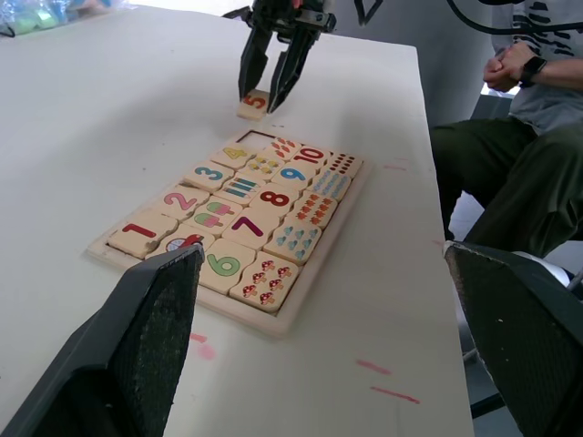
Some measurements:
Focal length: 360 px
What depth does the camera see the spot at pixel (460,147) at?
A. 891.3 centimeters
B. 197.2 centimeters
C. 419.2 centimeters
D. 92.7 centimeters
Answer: D
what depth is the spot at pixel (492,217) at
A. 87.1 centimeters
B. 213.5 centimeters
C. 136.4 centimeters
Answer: A
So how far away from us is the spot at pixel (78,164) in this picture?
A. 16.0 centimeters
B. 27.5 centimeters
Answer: B
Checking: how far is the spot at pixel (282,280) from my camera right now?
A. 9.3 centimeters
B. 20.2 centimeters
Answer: B
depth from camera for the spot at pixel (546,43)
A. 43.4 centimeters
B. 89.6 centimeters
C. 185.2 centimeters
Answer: B
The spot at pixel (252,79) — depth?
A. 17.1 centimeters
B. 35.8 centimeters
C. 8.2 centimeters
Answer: B
